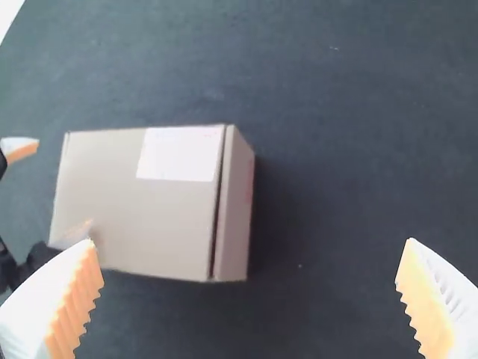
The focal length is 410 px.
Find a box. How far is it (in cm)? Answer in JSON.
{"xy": [165, 192], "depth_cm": 32.9}
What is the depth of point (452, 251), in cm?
35.1
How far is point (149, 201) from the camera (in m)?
0.331
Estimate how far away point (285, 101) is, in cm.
42.7
